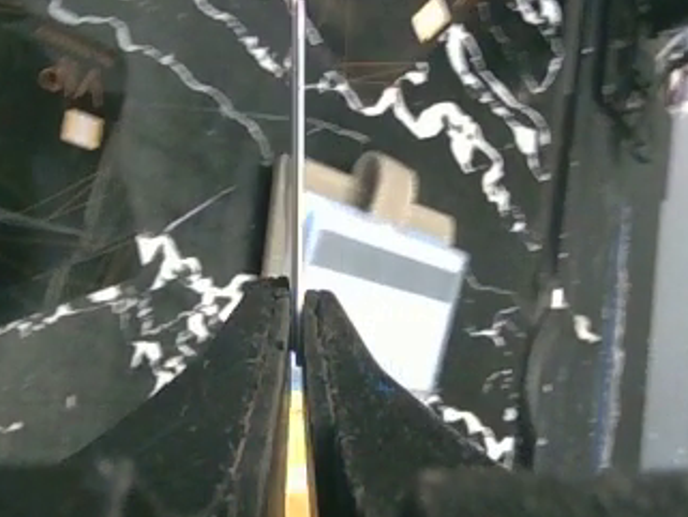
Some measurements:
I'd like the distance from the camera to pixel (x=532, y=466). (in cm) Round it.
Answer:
I'd say 46 centimetres.
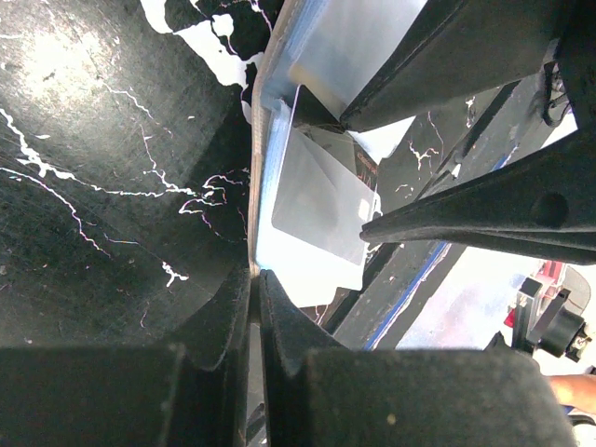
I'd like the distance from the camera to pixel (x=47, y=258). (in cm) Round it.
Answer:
I'd say 12 centimetres.
